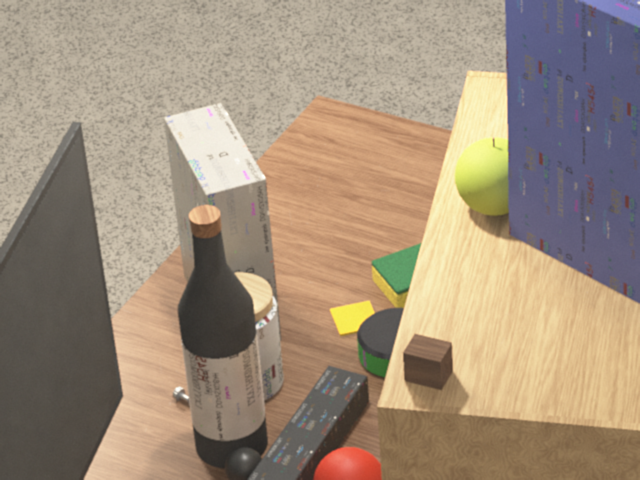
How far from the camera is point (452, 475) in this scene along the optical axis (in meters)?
2.04

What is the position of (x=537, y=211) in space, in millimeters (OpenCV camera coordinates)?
(197, -26, 2127)

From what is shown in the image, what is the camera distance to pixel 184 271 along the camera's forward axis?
2.66 metres

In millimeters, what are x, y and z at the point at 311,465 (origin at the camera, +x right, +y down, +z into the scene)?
(-9, 228, 2376)

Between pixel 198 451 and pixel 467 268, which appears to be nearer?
pixel 467 268

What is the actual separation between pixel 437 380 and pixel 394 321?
0.53m

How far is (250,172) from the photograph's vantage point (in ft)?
8.03

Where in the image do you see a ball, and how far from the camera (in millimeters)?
(241, 463), 2372 millimeters

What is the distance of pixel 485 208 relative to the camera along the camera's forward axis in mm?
2172

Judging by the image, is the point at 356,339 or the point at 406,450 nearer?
the point at 406,450

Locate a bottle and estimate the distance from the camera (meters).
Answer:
(220, 349), 2.319 meters

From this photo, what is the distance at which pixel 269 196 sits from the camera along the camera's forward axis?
2780 mm

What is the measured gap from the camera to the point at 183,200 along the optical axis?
2551mm

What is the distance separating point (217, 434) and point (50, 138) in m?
1.96

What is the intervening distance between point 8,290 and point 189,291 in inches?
14.35

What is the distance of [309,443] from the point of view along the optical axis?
2386mm

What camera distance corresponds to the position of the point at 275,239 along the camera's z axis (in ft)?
8.91

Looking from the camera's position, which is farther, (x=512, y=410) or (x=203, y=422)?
(x=203, y=422)

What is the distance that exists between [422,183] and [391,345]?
335 millimetres
